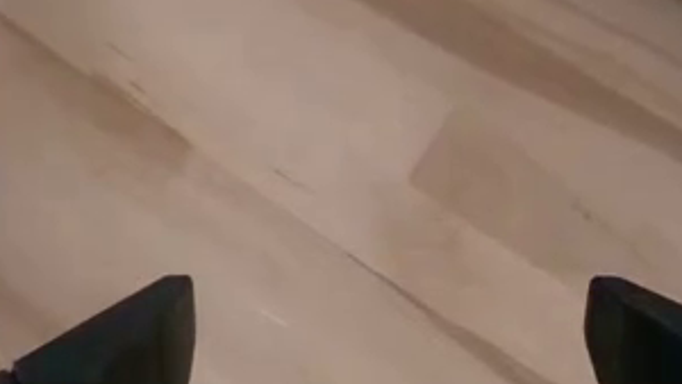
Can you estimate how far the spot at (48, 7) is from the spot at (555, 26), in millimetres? 278
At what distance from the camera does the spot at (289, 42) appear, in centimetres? 38.7
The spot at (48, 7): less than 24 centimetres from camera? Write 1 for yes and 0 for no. 0
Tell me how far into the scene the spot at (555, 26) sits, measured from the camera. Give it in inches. 14.3
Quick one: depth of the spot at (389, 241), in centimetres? 37.6
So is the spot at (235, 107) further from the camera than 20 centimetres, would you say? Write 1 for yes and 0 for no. 1
